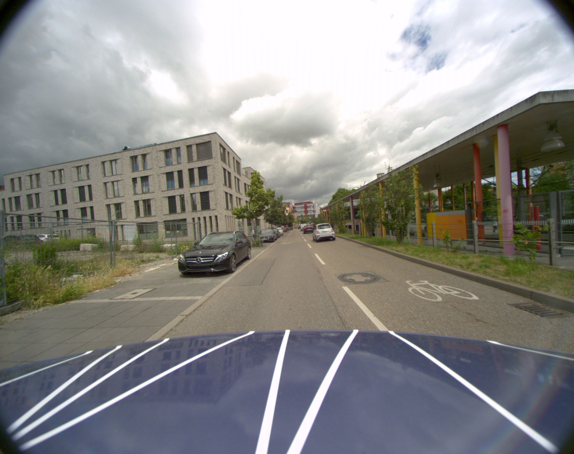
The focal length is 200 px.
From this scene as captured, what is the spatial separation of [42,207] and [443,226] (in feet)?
183

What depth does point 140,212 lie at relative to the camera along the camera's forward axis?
29758 millimetres

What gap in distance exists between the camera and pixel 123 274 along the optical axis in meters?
7.31

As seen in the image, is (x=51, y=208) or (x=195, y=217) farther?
(x=51, y=208)

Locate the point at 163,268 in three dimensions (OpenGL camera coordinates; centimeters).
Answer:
(-569, -177, -923)

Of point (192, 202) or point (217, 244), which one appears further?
point (192, 202)

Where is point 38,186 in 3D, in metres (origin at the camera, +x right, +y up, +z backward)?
(-42.66, 7.33, -34.51)

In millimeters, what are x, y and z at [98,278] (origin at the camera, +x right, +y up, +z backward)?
(-5971, -1543, -6350)

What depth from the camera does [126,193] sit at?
3015 cm

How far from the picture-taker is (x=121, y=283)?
21.9ft

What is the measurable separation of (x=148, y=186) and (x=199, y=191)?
13041 millimetres

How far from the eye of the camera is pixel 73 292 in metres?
4.95

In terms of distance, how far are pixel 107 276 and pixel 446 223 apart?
629 inches

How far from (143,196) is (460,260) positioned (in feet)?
117

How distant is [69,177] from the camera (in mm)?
32604

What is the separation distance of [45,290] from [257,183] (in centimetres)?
1264

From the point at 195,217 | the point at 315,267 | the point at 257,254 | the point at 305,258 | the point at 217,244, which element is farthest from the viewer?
the point at 195,217

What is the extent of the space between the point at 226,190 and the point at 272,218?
888 centimetres

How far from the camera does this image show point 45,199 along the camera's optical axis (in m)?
34.0

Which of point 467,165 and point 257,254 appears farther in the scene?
point 467,165

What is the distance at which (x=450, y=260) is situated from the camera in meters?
6.72

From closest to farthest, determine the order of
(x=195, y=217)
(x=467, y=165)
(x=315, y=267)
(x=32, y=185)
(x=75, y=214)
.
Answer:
1. (x=315, y=267)
2. (x=467, y=165)
3. (x=195, y=217)
4. (x=75, y=214)
5. (x=32, y=185)

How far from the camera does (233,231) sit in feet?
98.5
